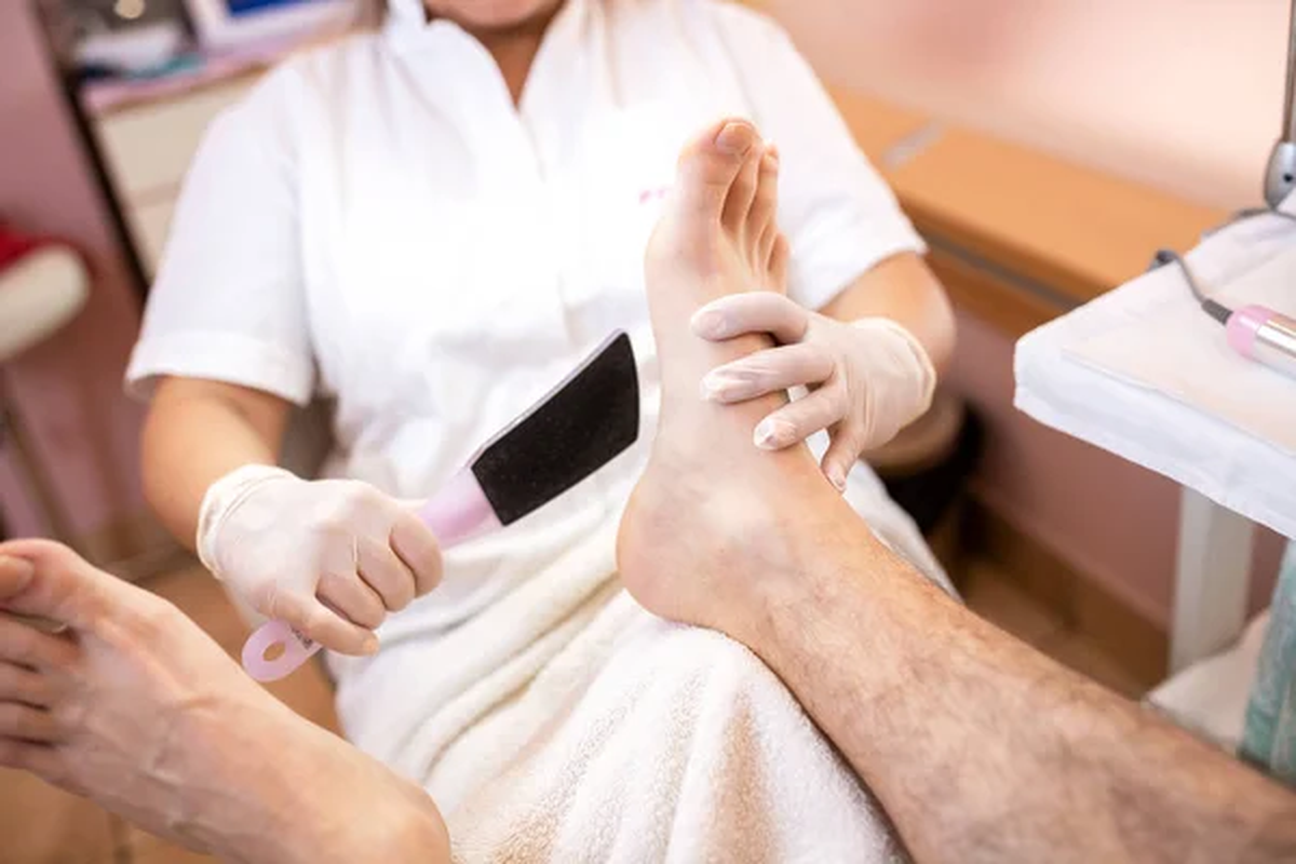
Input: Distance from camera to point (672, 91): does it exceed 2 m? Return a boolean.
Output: false
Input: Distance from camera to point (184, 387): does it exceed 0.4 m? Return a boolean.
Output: true
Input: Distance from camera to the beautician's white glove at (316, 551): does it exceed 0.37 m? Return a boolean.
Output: true
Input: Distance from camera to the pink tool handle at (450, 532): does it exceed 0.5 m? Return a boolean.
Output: true
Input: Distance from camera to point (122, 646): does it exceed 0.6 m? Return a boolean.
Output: true
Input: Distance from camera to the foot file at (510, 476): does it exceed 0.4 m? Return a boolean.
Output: true
